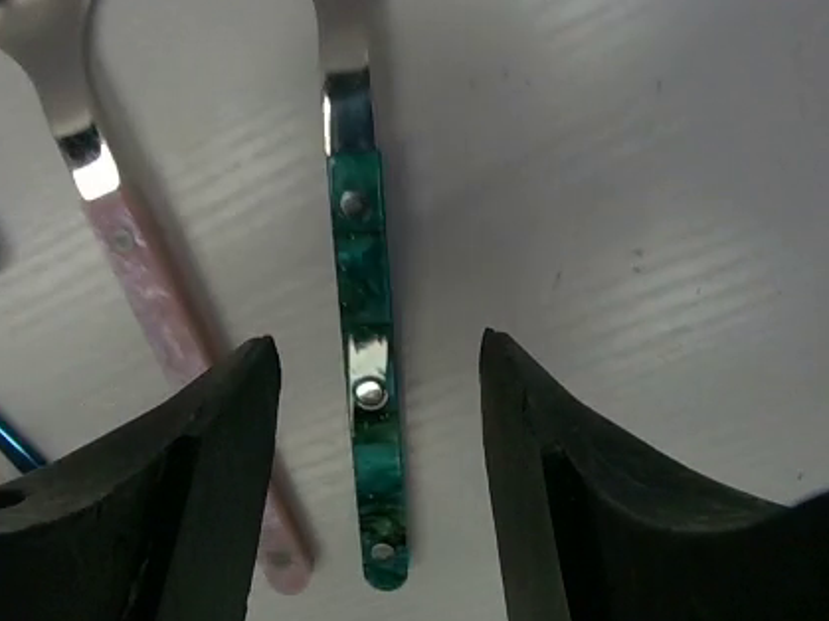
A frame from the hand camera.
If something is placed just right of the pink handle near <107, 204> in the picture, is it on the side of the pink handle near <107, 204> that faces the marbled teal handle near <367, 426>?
Yes

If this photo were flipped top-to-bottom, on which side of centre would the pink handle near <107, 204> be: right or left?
Left

